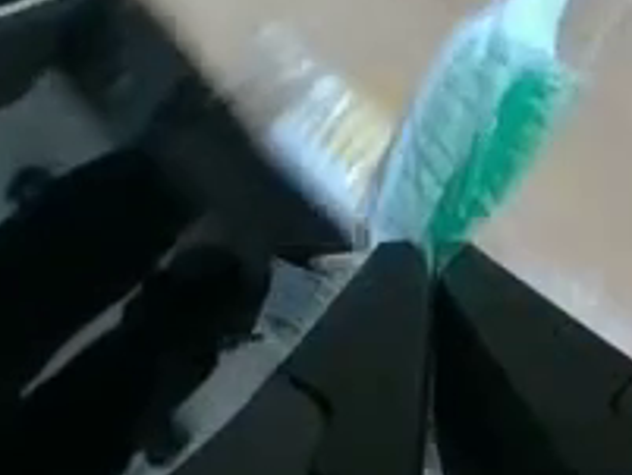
please estimate depth for the surface at (564,228)
Round it.
about 15cm

Tell me the distance from the camera to the surface at (183,48). Round it.
about 17cm

Camera-to-surface at (422,322) range? Round it.
about 9cm

